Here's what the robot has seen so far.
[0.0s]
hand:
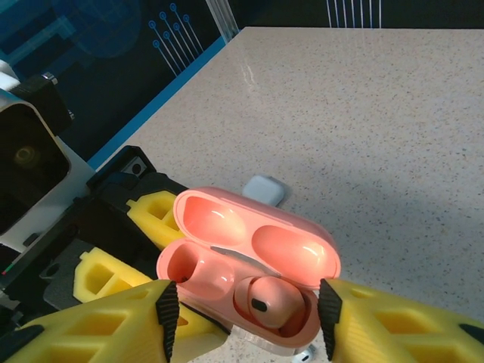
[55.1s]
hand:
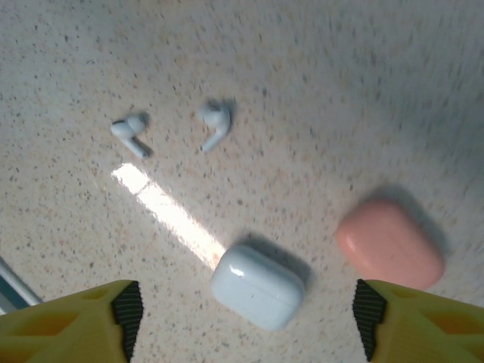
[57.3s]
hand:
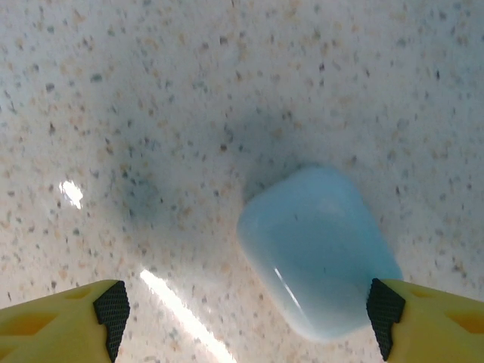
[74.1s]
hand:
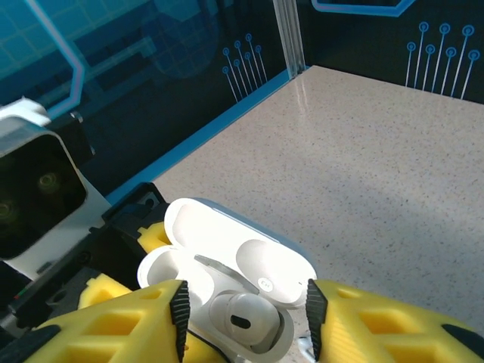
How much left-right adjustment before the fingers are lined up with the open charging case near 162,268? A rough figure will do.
32 millimetres to the left
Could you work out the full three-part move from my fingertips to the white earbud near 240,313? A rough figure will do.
2 millimetres to the left, 6 millimetres down and 2 millimetres back
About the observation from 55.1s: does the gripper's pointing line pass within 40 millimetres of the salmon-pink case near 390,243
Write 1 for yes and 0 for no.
0
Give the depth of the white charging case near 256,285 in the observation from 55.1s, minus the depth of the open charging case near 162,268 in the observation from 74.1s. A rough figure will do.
75 millimetres
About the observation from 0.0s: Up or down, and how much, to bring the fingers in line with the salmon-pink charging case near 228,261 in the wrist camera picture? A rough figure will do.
1 millimetre up
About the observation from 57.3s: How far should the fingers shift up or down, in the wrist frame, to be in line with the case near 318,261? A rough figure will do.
6 millimetres up
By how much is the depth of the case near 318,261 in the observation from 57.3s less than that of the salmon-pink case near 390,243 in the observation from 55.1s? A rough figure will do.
68 millimetres
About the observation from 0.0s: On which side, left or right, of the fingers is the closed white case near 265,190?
right
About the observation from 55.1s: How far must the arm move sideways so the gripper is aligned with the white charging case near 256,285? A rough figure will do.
7 millimetres to the right
